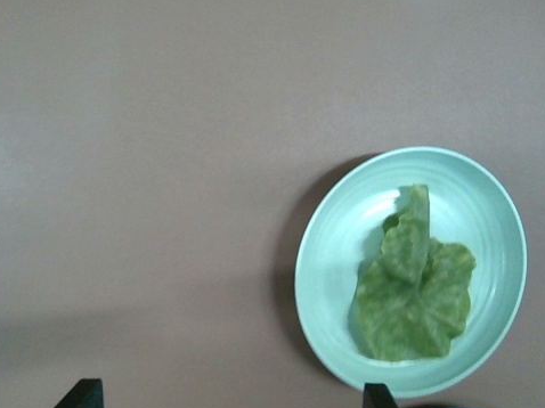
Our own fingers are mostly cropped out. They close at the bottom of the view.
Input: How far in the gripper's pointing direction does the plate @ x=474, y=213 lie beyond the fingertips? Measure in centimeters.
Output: 19.9 centimeters
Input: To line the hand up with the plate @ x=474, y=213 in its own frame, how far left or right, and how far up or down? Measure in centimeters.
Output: 18.3 centimeters right / 6.3 centimeters up
